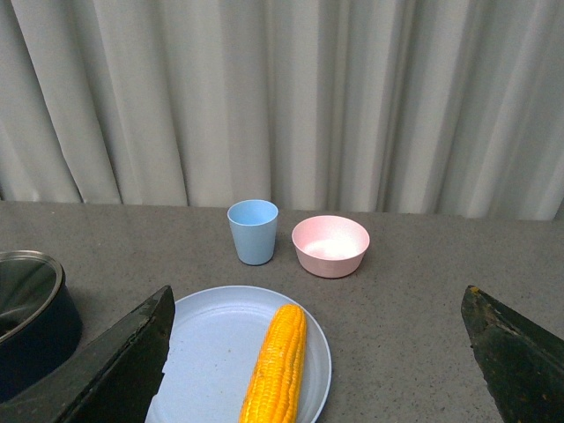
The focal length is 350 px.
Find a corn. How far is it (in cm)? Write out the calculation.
Location: (278, 363)
Edge pixels: (256, 361), (303, 369)
Apparent size = √((303 - 256)² + (369 - 361)²) = 48 px
True size ≈ 4.8 cm
Distance = focal length × true size / apparent size = 350 × 4.8 / 48 = 35.0 cm
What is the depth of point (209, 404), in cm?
35.5
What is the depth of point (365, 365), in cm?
39.7
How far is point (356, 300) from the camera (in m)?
0.486
